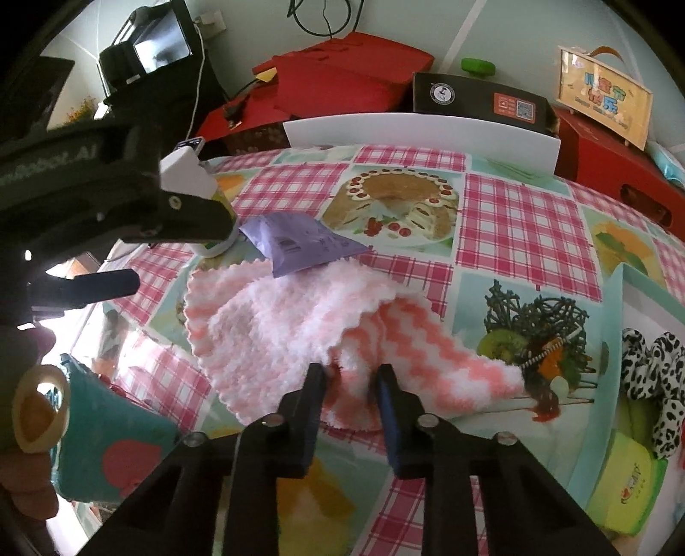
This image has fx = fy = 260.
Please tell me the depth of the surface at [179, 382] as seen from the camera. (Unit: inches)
6.1 inches
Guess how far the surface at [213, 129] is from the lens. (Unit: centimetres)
43.1 centimetres
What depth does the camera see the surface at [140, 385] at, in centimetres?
16.2 centimetres
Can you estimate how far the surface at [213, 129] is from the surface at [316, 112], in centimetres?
28.4 centimetres
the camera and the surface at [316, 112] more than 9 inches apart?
Yep
